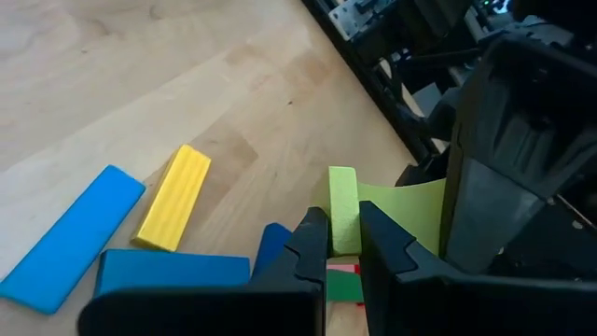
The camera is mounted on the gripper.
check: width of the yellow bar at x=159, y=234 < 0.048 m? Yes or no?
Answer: yes
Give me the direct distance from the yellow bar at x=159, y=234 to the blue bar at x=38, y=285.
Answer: approximately 57 mm
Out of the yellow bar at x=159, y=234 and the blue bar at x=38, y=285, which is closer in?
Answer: the blue bar
